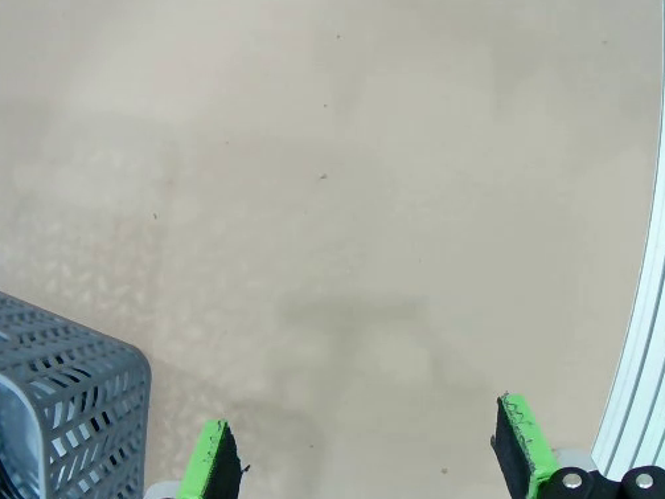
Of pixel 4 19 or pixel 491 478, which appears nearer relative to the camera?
pixel 491 478

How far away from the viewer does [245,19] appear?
0.287m

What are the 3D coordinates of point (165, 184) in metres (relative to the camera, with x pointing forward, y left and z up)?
(0.295, 0.108, 0.042)

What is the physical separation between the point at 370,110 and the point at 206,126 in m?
0.103

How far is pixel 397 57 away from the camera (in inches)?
10.86

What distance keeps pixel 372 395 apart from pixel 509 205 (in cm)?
14.1

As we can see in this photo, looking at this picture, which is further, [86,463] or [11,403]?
[11,403]

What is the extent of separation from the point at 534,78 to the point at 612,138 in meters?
0.063

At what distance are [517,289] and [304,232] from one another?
13.2 cm

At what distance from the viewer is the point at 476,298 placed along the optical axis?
273 mm

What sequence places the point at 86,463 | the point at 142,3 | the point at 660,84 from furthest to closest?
the point at 142,3, the point at 660,84, the point at 86,463

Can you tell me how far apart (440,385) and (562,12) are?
254 millimetres

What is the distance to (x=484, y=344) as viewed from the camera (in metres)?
0.273

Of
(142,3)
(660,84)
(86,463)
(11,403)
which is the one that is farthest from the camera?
(11,403)

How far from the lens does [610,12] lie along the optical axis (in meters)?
0.257

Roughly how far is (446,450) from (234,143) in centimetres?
23.3

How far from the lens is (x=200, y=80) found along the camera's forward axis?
0.291 metres

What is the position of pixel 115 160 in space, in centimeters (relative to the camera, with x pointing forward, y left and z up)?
(30.0, 14.8, 6.1)

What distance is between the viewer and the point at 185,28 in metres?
0.292

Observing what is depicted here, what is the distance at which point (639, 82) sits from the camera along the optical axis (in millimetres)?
257

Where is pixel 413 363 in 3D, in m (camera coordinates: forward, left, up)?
(0.279, -0.048, -0.068)

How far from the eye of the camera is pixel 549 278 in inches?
10.54

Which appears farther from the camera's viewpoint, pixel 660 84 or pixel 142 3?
pixel 142 3
